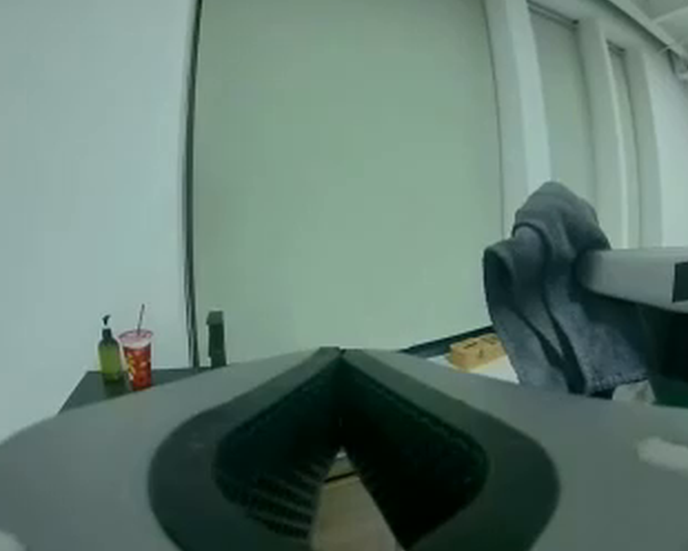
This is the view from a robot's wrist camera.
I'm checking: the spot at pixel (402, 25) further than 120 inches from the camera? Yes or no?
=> No.
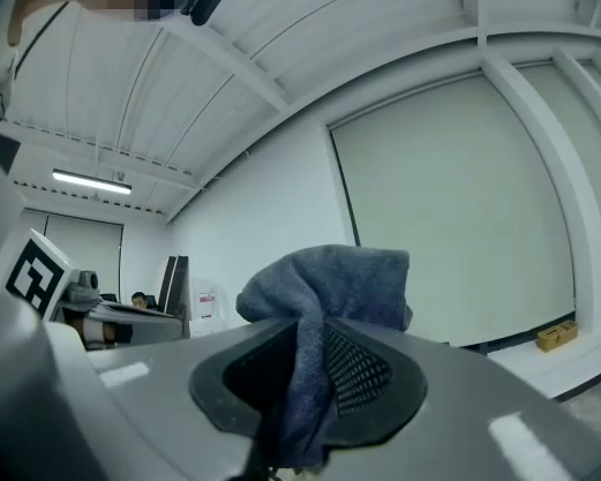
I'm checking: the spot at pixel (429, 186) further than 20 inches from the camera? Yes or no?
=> Yes.
